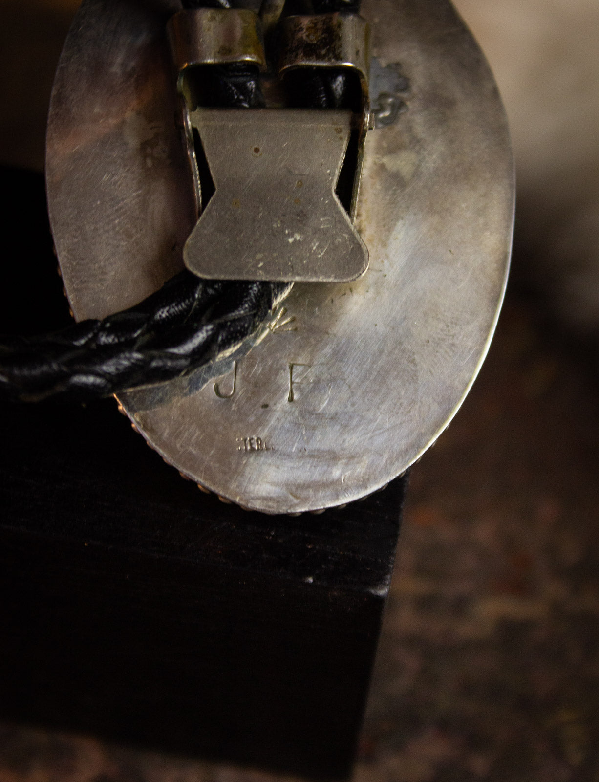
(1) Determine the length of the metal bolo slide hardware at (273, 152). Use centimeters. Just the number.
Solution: 2.5
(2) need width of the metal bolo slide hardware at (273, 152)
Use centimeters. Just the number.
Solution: 1.6
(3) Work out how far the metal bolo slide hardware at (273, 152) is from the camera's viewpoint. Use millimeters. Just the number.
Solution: 100
